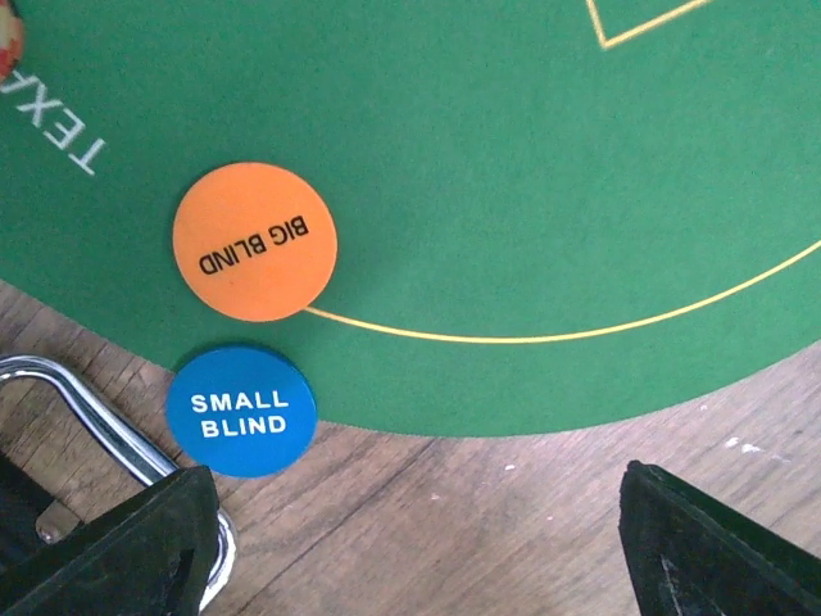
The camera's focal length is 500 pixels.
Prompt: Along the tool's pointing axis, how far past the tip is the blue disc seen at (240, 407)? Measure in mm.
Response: around 65 millimeters

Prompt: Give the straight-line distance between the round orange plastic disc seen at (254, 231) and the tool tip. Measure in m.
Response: around 0.096 meters

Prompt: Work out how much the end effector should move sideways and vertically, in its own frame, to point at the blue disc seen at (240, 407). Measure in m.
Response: left 0.058 meters; down 0.026 meters

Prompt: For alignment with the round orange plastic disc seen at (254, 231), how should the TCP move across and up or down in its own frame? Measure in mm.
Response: left 50 millimeters; up 30 millimeters

